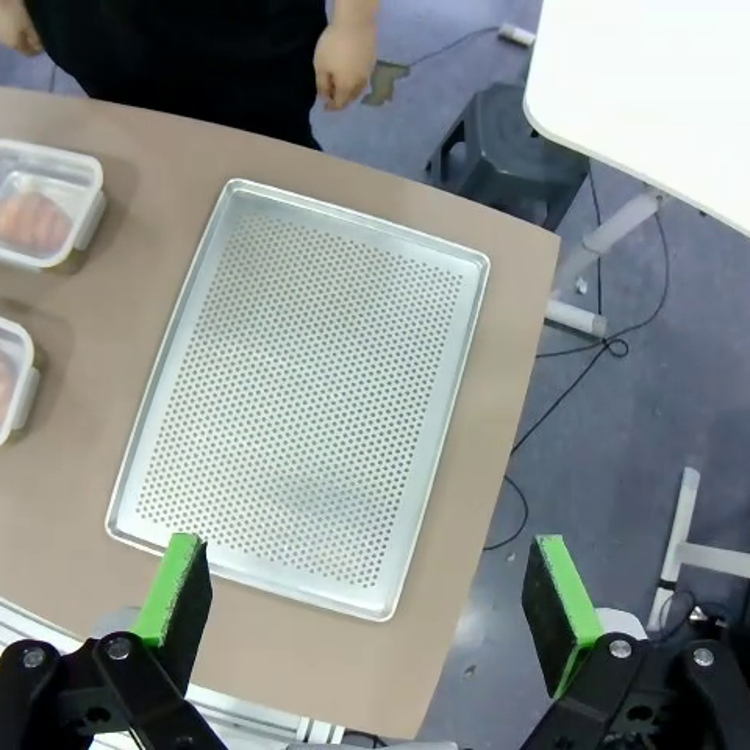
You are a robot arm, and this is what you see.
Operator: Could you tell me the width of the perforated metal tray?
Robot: 30.8 centimetres.
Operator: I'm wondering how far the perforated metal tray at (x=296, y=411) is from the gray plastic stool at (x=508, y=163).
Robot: 86.9 centimetres.
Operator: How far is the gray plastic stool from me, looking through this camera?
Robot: 115.6 centimetres.
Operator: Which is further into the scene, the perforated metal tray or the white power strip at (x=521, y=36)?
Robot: The white power strip.
